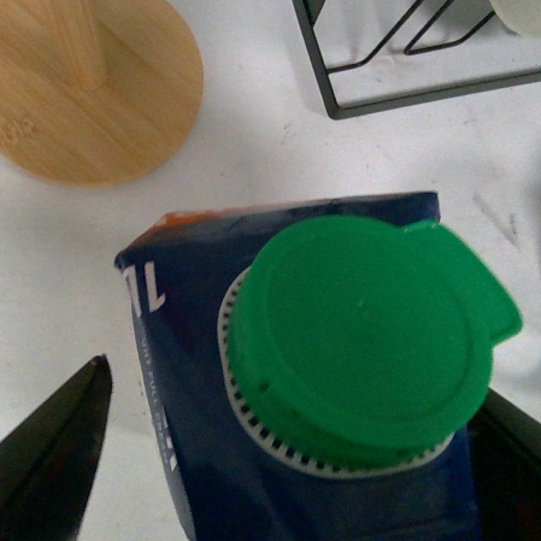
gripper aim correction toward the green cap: right by 1cm, up by 3cm
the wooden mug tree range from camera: 23cm
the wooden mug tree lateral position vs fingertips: left by 7cm
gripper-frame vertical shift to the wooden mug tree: up by 3cm
